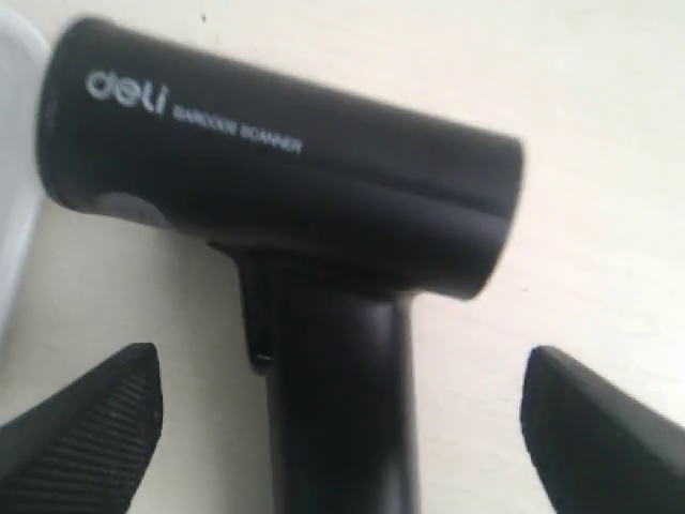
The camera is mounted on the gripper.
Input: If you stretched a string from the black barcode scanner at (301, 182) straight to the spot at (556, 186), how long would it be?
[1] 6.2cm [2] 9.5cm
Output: [2]
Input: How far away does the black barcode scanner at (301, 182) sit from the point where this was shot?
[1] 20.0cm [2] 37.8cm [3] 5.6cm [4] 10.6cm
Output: [4]
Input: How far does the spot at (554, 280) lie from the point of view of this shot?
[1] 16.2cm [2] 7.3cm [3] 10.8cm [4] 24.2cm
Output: [1]
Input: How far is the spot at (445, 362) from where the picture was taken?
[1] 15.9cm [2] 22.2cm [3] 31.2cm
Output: [1]
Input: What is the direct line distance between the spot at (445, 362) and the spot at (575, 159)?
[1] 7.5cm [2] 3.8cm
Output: [1]
